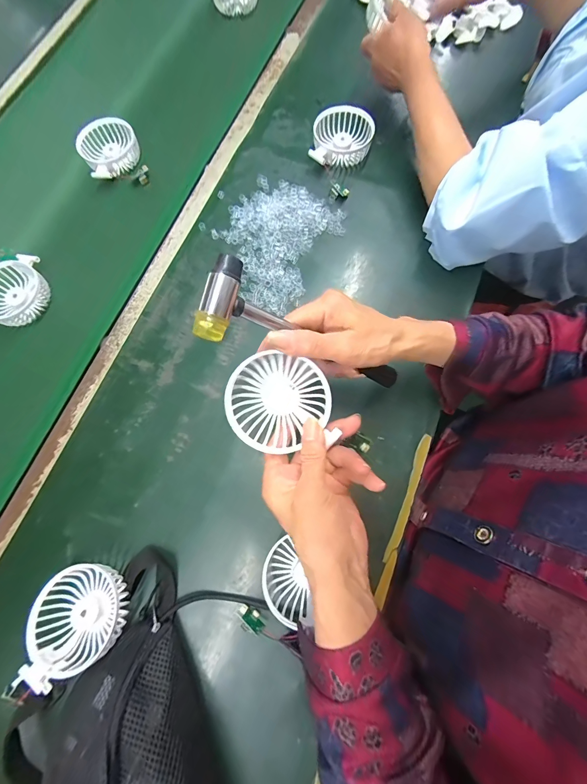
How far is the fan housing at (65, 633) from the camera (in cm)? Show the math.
Edge pixels: (75, 564), (21, 704)
Actual size ≈ 15.2 cm
Apparent size = √((75 − 21)² + (704 − 564)²) = 150 px
Focal length ≈ 310 px
Depth = focal length × actual size ÷ apparent size = 310 × 15.2 ÷ 150 = 31.4 cm
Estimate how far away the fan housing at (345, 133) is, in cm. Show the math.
Edge pixels: (312, 135), (374, 135)
Actual size ≈ 9.4 cm
Apparent size = 374 − 312 = 62 px
Depth = focal length × actual size ÷ apparent size = 310 × 9.4 ÷ 62 = 47.0 cm
